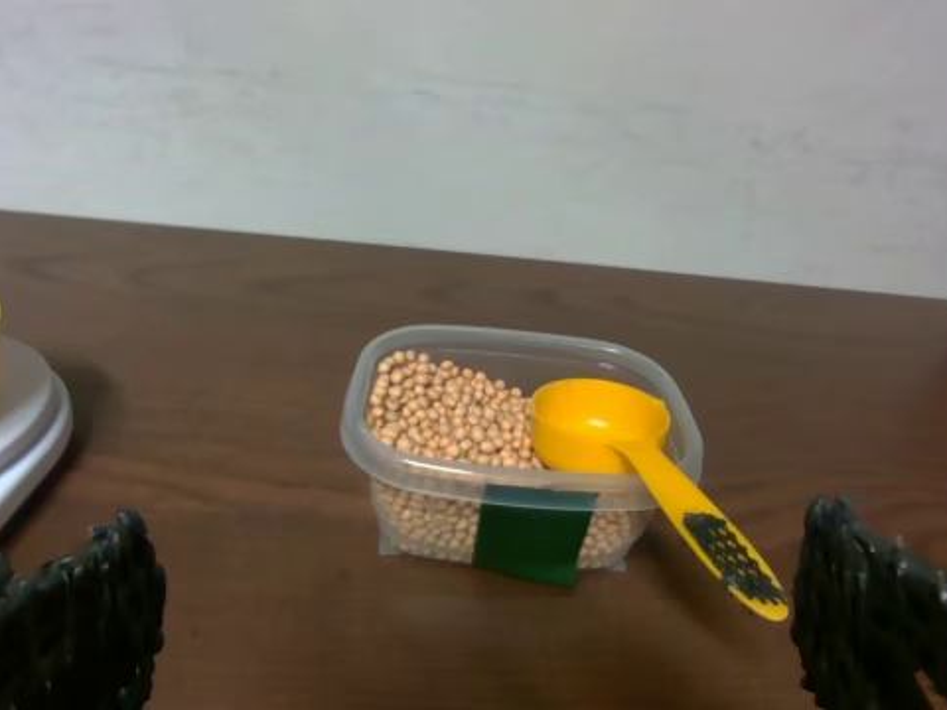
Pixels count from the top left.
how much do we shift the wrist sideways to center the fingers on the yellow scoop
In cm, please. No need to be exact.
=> 6 centimetres to the right
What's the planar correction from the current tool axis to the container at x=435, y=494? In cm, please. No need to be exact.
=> 1 centimetre to the left; 9 centimetres down
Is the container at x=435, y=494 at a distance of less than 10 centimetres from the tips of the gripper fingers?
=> no
